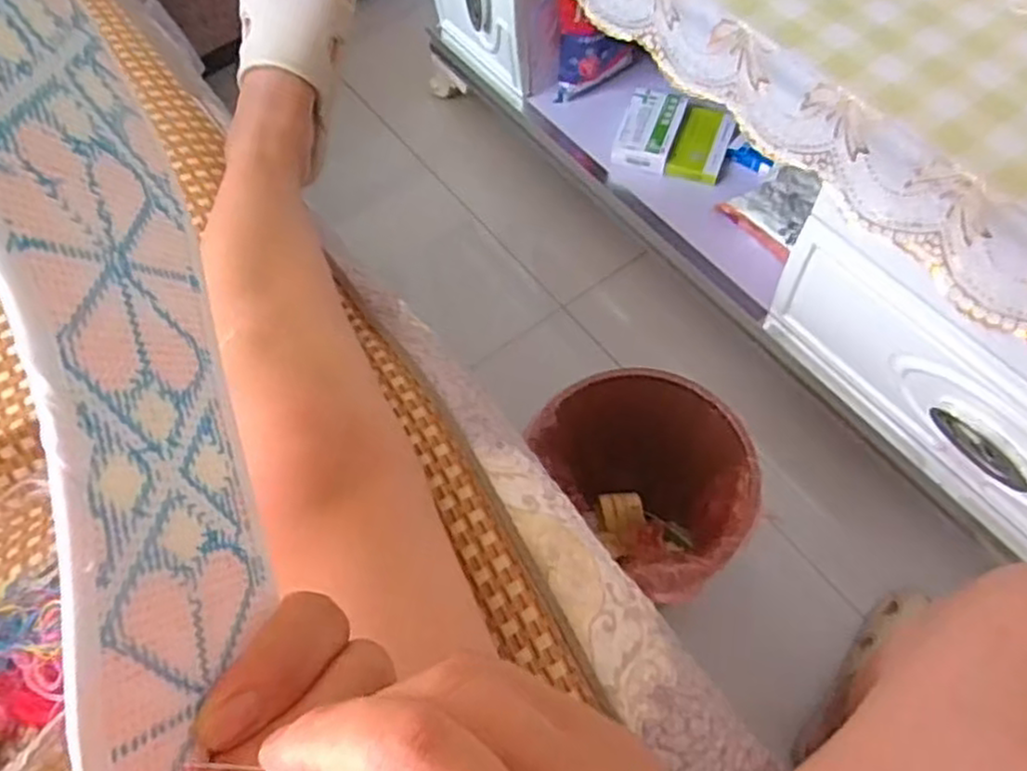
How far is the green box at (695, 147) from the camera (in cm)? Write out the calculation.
Edges: (713, 105), (688, 180)
Real size: about 11.7 cm
Size in the image = sqrt((713 - 688)^2 + (180 - 105)^2) = 79 px
Focal length: about 730 px
Depth = focal length * real size / size in the image = 730 * 11.7 / 79 = 108.1 cm
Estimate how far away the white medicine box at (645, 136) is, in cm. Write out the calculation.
Edges: (662, 91), (634, 167)
Real size: about 12.2 cm
Size in the image = sqrt((662 - 634)^2 + (167 - 91)^2) = 81 px
Depth = focal length * real size / size in the image = 730 * 12.2 / 81 = 110.0 cm
